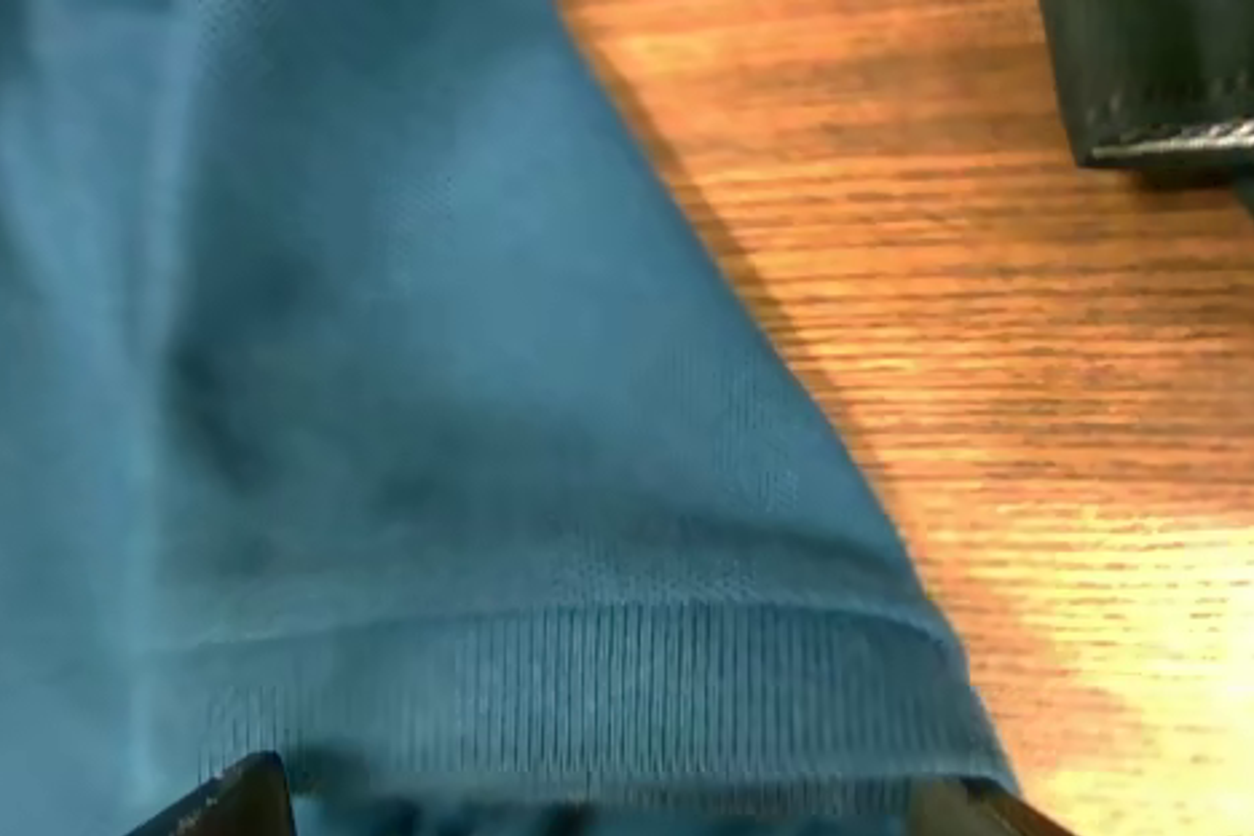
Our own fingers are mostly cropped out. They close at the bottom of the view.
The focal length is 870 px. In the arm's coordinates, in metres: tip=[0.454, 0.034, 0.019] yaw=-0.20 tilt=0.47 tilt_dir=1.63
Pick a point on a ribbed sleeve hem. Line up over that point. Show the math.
Ribbed sleeve hem: pixel (577, 703)
Where the gripper would land: (630, 766)
Error right in the picture ≈ -0.007 m
Error up in the picture ≈ 0.007 m
Picture right, in the arm's axes = (cos(yaw), sin(yaw)) = (cos(-0.20), sin(-0.20)) = (0.980, -0.199)
Picture up, in the arm's axes = (-sin(yaw), cos(yaw)) = (0.199, 0.980)
Move = error right × picture right + error up × picture up = -0.007 × (0.980, -0.199) + 0.007 × (0.199, 0.980) = (-0.005, 0.008) m
New position = tip + move = (0.454, 0.034) + (-0.005, 0.008) = (0.449, 0.042) m
Length of the move = √((-0.005)² + 0.008²) = 0.009 m
Lined up to begin with (within 0.02 m)? 0.009 < 0.02, so yes
